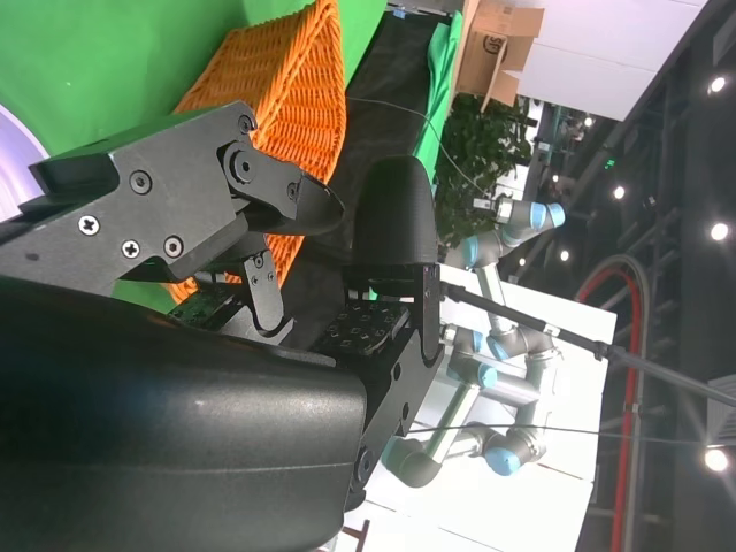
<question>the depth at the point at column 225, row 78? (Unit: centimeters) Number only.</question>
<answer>35.3</answer>
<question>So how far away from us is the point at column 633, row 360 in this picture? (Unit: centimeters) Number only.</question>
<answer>96.8</answer>
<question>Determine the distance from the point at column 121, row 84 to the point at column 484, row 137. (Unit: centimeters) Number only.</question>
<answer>441.8</answer>
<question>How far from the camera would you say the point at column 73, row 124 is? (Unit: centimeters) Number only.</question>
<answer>26.4</answer>
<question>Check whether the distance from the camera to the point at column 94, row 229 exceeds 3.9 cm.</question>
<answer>Yes</answer>
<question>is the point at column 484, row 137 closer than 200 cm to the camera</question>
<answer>No</answer>
